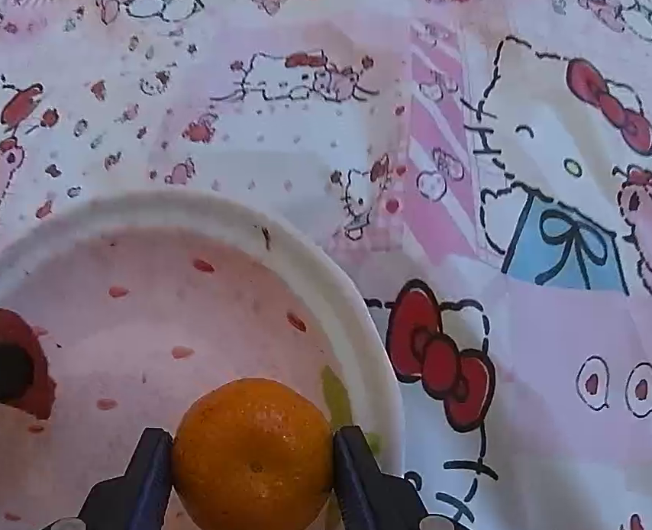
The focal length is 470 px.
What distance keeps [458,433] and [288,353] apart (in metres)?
0.06

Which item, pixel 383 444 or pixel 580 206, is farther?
pixel 580 206

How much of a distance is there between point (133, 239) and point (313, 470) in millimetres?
121

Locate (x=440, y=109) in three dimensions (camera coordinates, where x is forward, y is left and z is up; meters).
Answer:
(0.190, -0.050, 0.067)

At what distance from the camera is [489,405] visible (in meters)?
0.13

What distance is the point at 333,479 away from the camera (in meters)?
0.11

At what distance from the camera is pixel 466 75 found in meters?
0.21

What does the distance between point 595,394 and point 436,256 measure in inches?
2.78

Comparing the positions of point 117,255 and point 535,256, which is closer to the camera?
point 535,256

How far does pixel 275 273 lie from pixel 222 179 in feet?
0.17

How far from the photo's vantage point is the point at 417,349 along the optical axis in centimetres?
14.8

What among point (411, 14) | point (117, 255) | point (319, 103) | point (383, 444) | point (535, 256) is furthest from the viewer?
point (411, 14)

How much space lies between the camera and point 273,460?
100 millimetres

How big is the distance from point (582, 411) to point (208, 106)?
0.20m

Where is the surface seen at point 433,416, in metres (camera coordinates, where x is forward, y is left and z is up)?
(0.142, -0.035, -0.047)

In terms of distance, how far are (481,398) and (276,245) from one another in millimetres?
84

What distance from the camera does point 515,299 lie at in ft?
0.48

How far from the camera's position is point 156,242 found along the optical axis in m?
0.18

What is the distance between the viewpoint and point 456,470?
0.13 meters

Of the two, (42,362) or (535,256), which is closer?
(42,362)

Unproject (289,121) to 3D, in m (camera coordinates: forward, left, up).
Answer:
(0.202, 0.015, 0.064)

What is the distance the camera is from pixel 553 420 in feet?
0.42

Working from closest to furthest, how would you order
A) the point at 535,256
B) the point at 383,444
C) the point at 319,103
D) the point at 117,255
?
the point at 383,444 < the point at 535,256 < the point at 117,255 < the point at 319,103
